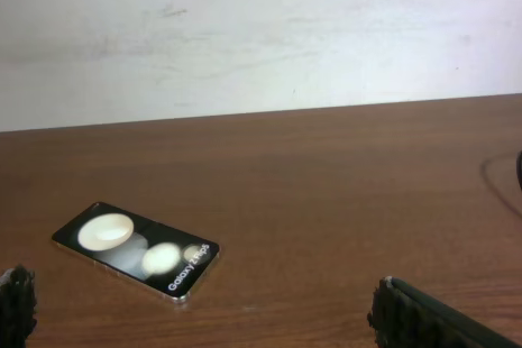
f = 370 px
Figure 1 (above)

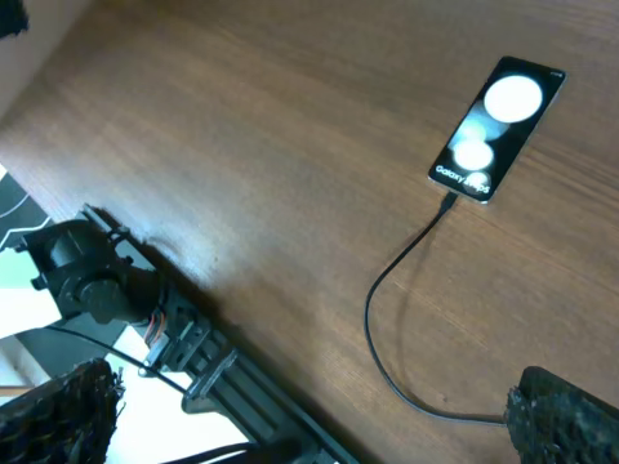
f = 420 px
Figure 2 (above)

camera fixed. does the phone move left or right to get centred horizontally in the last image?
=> left
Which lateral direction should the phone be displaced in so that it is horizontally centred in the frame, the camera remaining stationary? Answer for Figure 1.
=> right
